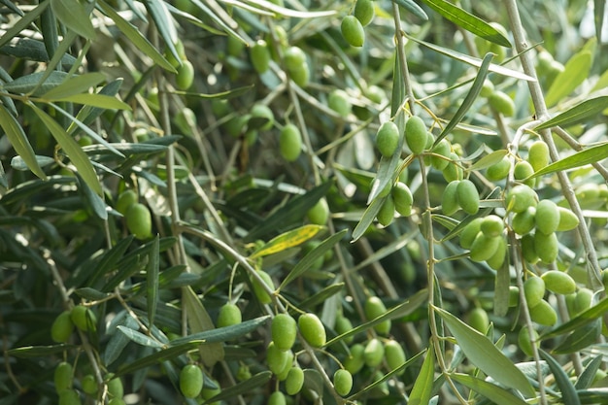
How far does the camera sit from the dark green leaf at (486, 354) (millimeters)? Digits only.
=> 583
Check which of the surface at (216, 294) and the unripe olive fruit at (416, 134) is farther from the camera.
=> surface at (216, 294)
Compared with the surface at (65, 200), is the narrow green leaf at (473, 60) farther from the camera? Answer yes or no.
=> no
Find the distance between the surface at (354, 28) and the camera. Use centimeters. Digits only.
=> 65
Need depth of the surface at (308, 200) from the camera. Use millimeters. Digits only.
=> 790
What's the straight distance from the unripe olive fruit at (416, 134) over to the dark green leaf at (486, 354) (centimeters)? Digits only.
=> 11
